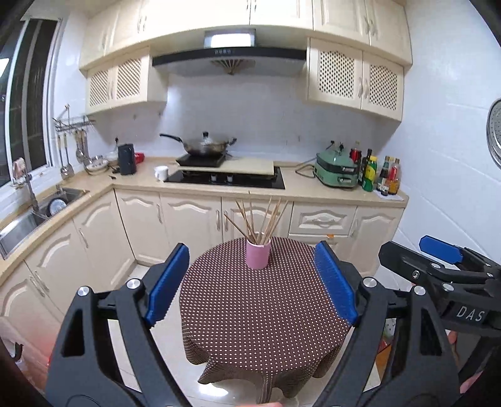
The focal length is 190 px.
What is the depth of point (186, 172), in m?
1.274
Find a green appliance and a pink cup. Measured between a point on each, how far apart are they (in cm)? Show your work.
Green appliance: pixel (336, 170), depth ≈ 108.3 cm
Pink cup: pixel (256, 253), depth ≈ 60.6 cm
Offset in the image plane ≈ 59.9 cm
Depth offset = 108.3 - 60.6 = 47.7 cm
Distance = √(offset in the image plane² + depth offset²) = √(59.9² + 47.7²) = 76.6 cm
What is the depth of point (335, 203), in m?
1.020
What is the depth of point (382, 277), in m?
1.132
